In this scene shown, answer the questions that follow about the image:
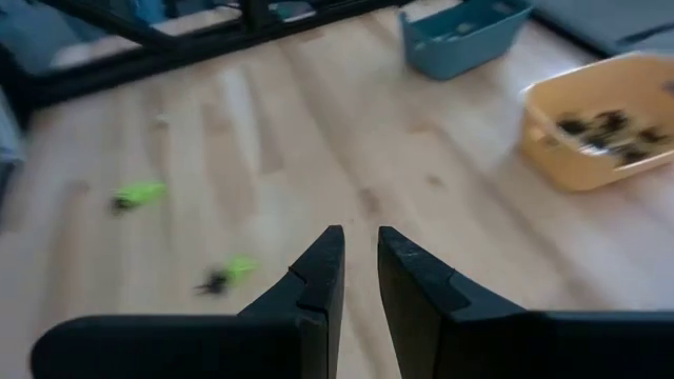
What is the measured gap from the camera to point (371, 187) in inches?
13.40

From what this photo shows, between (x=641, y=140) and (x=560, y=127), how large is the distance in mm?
71

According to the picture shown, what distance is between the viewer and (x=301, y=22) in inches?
21.63

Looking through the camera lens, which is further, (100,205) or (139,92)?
(139,92)

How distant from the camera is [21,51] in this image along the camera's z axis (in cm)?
50.1

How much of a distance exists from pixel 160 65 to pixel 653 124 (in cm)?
63.3

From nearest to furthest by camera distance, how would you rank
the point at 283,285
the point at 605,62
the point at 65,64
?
the point at 283,285
the point at 605,62
the point at 65,64

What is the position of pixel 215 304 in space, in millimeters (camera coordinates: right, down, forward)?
(-99, 97, 283)

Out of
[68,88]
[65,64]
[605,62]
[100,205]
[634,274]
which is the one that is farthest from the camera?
[65,64]

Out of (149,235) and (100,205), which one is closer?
(149,235)

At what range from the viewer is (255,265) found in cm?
30.1

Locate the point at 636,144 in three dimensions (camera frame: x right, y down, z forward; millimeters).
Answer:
(291, -42, 326)

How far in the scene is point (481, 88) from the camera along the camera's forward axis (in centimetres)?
41.5

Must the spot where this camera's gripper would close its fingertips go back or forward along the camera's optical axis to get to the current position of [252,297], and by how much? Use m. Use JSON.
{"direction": "forward", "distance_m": 0.174}

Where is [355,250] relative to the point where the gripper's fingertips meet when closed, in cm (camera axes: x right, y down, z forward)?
(0.7, 3.6, 19.1)

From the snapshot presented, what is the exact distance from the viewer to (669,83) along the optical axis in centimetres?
32.2

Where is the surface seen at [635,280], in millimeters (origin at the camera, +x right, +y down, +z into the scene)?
(227, 70, 255)

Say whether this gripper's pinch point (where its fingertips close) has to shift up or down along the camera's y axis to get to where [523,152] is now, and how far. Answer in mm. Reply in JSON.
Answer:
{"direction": "up", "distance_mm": 54}

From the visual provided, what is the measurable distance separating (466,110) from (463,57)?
6.7 centimetres

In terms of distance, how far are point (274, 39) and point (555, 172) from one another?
0.450 m

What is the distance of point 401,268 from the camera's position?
0.081m

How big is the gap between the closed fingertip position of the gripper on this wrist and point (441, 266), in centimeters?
3.5

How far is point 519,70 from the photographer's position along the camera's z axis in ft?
1.409

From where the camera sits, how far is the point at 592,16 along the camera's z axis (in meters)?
0.482

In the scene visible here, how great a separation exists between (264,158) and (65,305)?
0.227 m

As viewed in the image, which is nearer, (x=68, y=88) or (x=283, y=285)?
(x=283, y=285)

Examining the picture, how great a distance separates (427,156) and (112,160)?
37.2cm
